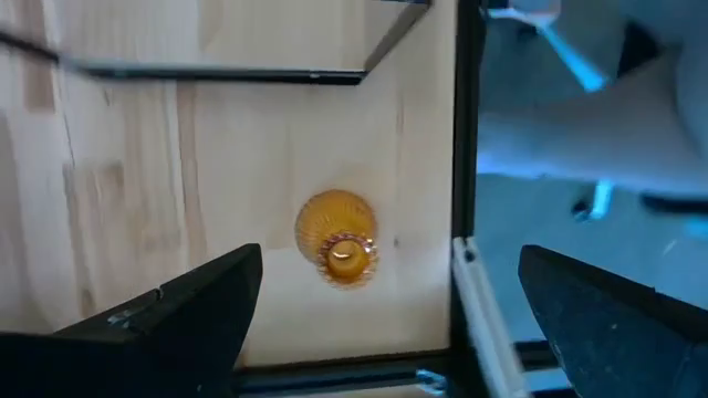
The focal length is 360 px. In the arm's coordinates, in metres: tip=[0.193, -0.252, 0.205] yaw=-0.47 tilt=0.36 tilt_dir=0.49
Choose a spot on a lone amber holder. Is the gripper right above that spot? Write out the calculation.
Lone amber holder: pixel (336, 239)
Going straight down, the gripper lands at: (322, 213)
Offset right in the picture ≈ 0.008 m
Offset up in the picture ≈ -0.017 m
Picture right, in the arm's axes = (cos(yaw), sin(yaw)) = (cos(-0.47), sin(-0.47)) = (0.892, -0.453)
Picture up, in the arm's axes = (-sin(yaw), cos(yaw)) = (0.453, 0.892)
Move = offset right × picture right + offset up × picture up = 0.008 × (0.892, -0.453) + (-0.017) × (0.453, 0.892) = (-0.001, -0.019) m
New position = tip + move = (0.193, -0.252) + (-0.001, -0.019) = (0.192, -0.271) m
Length of the move = √((-0.001)² + (-0.019)²) = 0.019 m
Lined up (within 0.02 m)? 0.019 < 0.02, so yes
